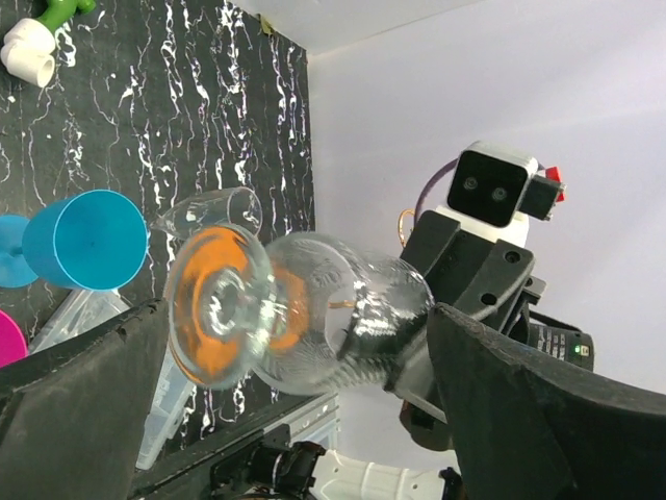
Is the claim 'the blue cup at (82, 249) is not on the right side of the photo' correct?
A: no
B: yes
B

Would telling the robot to swing its gripper rightward in the camera frame send it toward it or away from it, with respect to the blue cup?
A: toward it
B: away from it
B

